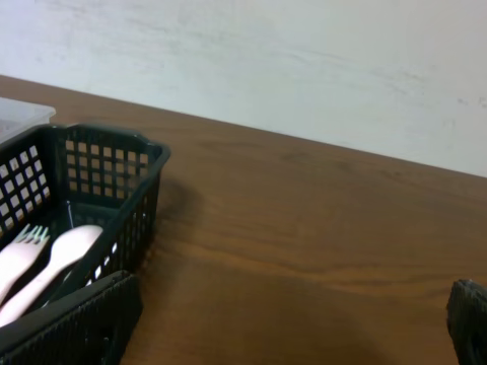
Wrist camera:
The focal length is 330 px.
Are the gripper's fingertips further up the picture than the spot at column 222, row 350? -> yes
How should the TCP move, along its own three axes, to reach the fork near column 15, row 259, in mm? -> 219 mm to the left, 92 mm down and 135 mm forward
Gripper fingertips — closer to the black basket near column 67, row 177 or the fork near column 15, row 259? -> the fork
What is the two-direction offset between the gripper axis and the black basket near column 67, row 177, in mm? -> 229 mm to the left and 64 mm down
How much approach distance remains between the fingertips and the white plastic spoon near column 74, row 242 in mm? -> 166 mm
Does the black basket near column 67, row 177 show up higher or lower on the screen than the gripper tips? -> higher
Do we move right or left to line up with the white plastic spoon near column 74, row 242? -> left
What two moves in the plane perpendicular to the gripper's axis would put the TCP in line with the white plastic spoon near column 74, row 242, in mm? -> 192 mm to the left and 98 mm down
